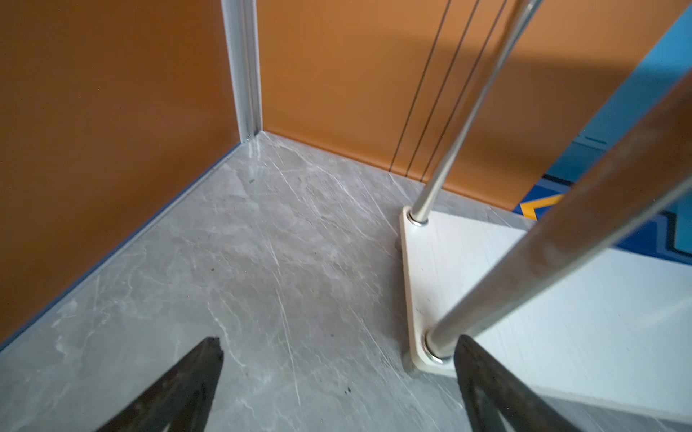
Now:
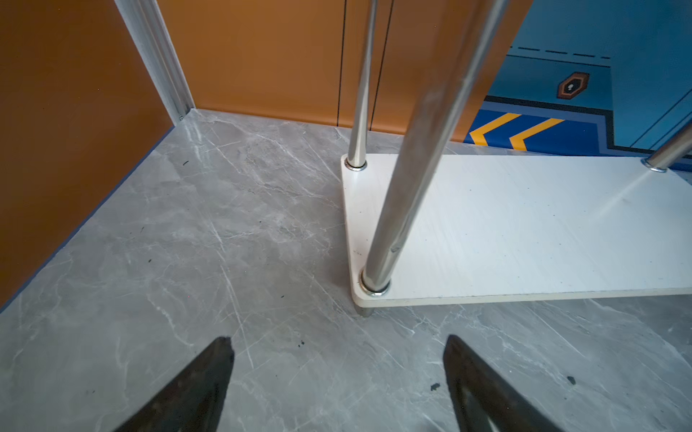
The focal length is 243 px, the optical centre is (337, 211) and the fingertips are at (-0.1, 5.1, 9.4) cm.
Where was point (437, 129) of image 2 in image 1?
[582, 247]
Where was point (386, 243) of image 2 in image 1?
[470, 317]
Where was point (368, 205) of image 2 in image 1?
[429, 262]
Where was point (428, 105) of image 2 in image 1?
[579, 223]
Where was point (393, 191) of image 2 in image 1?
[499, 274]
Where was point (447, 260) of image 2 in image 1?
[509, 339]
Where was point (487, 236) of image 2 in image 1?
[550, 323]
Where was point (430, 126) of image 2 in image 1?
[573, 242]
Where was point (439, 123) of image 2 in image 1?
[587, 243]
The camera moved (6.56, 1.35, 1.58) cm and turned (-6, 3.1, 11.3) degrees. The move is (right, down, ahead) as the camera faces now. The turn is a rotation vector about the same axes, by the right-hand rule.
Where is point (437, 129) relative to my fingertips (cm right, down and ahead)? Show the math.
Same point in image 1: (582, 247)
Lens distortion: small
With the camera's turn undone = (582, 247) rotated by (6, -3.1, -11.3) degrees = (557, 175)
Disparity in x = 557 - 437 = 120 px
Pixels from centre = 557 - 337 = 220 px
Depth = (focal length * move right - pixels from centre * move ahead) / disparity = (243 * 6.56 - 220 * 1.58) / 120 = (1594.08 - 347.6) / 120 = 1246.48 / 120 = 10.4 cm
Right of the camera ~ 4.2 cm
Down from the camera ~ -3.2 cm
Offset = (right, down, depth) - fingertips = (4.2, -3.2, 10.4) - (-0.1, 5.1, 9.4) = (4.3, -8.3, 1.0) cm
Between the fingers? no
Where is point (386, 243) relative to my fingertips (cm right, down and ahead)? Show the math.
Same point in image 1: (470, 317)
Lens distortion: small
With the camera's turn undone = (470, 317) rotated by (6, -3.1, -11.3) degrees = (464, 261)
Disparity in x = 464 - 386 = 78 px
Pixels from centre = 464 - 337 = 127 px
Depth = (focal length * move right - pixels from centre * move ahead) / disparity = (243 * 6.56 - 127 * 1.58) / 78 = (1594.08 - 200.66) / 78 = 1393.42 / 78 = 17.9 cm
Right of the camera = (x - centre x) * depth / focal length = (386 - 337) * 17.9 / 243 = 3.6 cm
Down from the camera = (y - centre y) * depth / focal length = (243 - 211) * 17.9 / 243 = 2.4 cm
Offset = (right, down, depth) - fingertips = (3.6, 2.4, 17.9) - (-0.1, 5.1, 9.4) = (3.7, -2.7, 8.5) cm
Between the fingers? no
